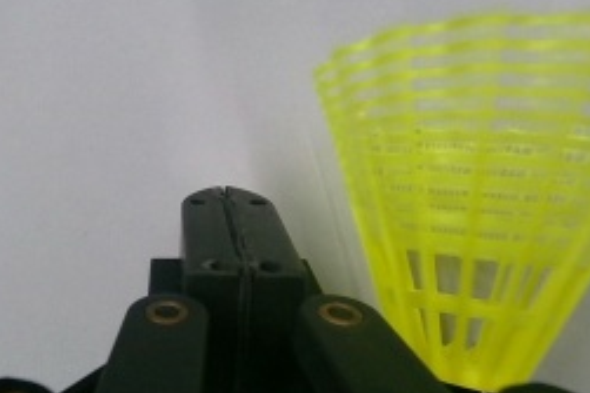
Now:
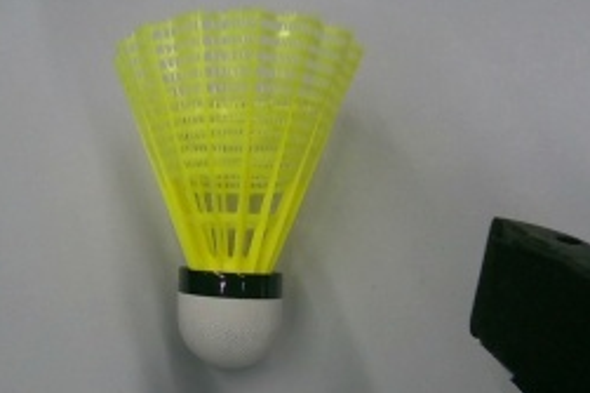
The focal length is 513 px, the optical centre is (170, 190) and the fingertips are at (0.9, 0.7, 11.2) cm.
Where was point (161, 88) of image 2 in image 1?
[402, 120]
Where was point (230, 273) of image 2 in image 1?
[469, 388]
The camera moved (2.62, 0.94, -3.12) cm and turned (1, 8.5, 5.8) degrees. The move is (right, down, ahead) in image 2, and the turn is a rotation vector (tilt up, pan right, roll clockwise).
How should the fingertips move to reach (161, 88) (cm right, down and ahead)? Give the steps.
Same point in image 1: (402, 120)
Lens distortion: small
Without the rotation = (402, 120) rotated by (-1, -8.5, -5.8) degrees = (308, 114)
Parallax in x = 308 − 161 = 147 px
Pixels from centre = 308 − 170 = 138 px
Depth = (focal length × move right − pixels from centre × move ahead) ÷ parallax = (513 × 2.62 − 138 × (-3.12)) ÷ 147 = (1344.06 − (-430.56)) ÷ 147 = 1774.62 ÷ 147 = 12.1 cm
Right of the camera = (x − centre x) × depth ÷ focal length = (161 − 170) × 12.1 ÷ 513 = -0.2 cm
Down from the camera = (y − centre y) × depth ÷ focal length = (88 − 190) × 12.1 ÷ 513 = -2.4 cm
From the fingertips = (right, down, depth) − fingertips = (-0.2, -2.4, 12.1) − (0.9, 0.7, 11.2) = (-1.1, -3.1, 0.9) cm
Between the fingers? no
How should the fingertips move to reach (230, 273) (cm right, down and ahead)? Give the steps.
Same point in image 1: (469, 388)
Lens distortion: small
Without the rotation = (469, 388) rotated by (-1, -8.5, -5.8) degrees = (393, 358)
Parallax in x = 393 − 230 = 163 px
Pixels from centre = 393 − 170 = 223 px
Depth = (focal length × move right − pixels from centre × move ahead) ÷ parallax = (513 × 2.62 − 223 × (-3.12)) ÷ 163 = (1344.06 − (-695.76)) ÷ 163 = 2039.82 ÷ 163 = 12.5 cm
Right of the camera = (x − centre x) × depth ÷ focal length = (230 − 170) × 12.5 ÷ 513 = 1.5 cm
Down from the camera = (y − centre y) × depth ÷ focal length = (273 − 190) × 12.5 ÷ 513 = 2.0 cm
From the fingertips = (right, down, depth) − fingertips = (1.5, 2.0, 12.5) − (0.9, 0.7, 11.2) = (0.6, 1.3, 1.3) cm
Between the fingers? maybe
